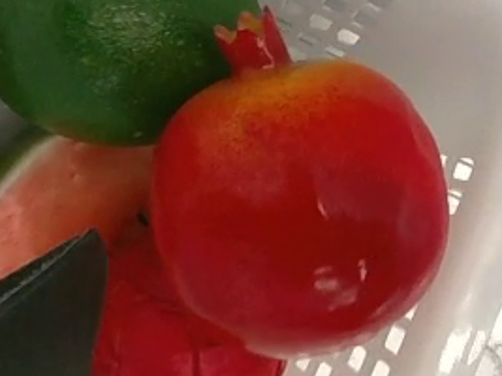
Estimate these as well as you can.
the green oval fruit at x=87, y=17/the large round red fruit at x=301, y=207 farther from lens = the green oval fruit
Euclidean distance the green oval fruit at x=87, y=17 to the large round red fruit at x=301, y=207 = 2.9 inches
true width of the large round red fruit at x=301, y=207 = 2.9 inches
